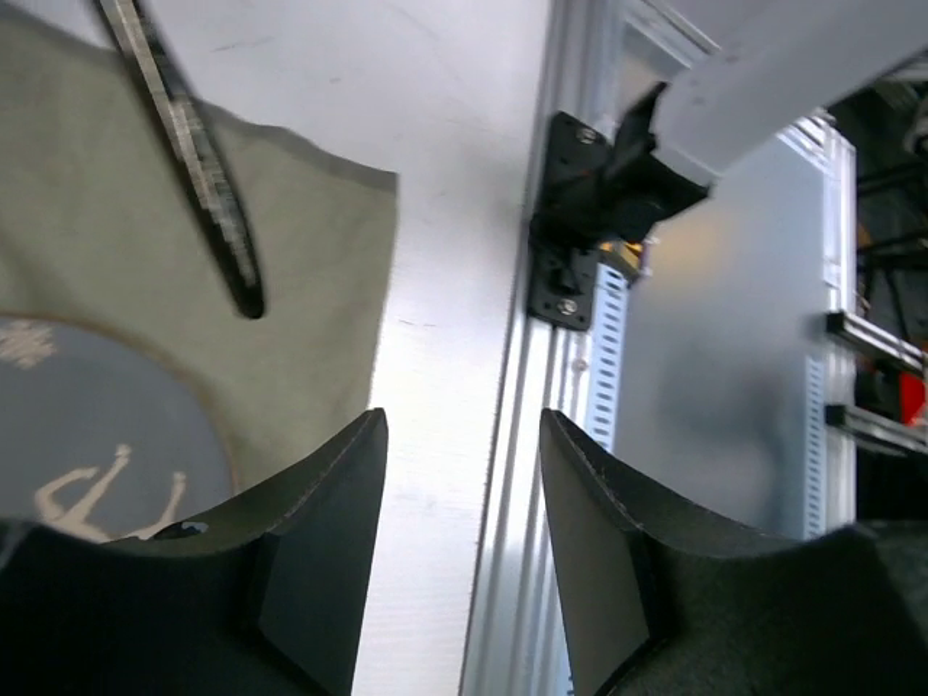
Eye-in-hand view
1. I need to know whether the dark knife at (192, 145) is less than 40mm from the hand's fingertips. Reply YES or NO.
NO.
